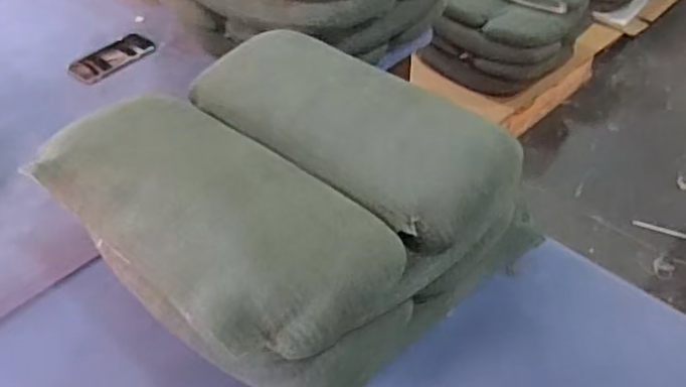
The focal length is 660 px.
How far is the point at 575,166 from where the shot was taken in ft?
7.425

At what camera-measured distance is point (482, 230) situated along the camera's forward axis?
2.585 ft

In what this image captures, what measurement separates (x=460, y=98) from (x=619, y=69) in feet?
2.445

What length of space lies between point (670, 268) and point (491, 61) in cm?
88.2

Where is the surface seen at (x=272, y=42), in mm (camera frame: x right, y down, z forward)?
(-103, -219, 959)

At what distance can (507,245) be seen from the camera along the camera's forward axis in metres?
0.898

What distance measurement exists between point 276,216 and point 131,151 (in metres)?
0.209

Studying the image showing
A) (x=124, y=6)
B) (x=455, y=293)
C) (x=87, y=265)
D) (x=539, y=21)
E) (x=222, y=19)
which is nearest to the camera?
(x=455, y=293)

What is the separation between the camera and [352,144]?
2.643 feet

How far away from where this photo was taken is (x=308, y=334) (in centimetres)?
59.6

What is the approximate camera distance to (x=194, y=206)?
0.712 metres

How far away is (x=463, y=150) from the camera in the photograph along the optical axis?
0.755 metres

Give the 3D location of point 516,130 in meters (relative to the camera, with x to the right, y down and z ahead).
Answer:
(0.601, -0.218, 2.288)

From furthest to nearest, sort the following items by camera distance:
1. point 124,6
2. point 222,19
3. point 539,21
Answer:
1. point 539,21
2. point 124,6
3. point 222,19

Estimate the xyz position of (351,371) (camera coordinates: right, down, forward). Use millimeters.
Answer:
(10, 200, 743)

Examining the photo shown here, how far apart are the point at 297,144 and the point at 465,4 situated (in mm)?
1728

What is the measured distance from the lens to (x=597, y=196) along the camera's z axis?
203.3cm

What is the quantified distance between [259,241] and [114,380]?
30.2cm

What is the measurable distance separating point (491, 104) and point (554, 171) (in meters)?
0.331

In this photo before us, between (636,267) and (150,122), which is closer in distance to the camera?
(150,122)

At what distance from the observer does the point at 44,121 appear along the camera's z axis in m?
1.173

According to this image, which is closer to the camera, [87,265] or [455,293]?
[455,293]

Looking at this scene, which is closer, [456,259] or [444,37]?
[456,259]
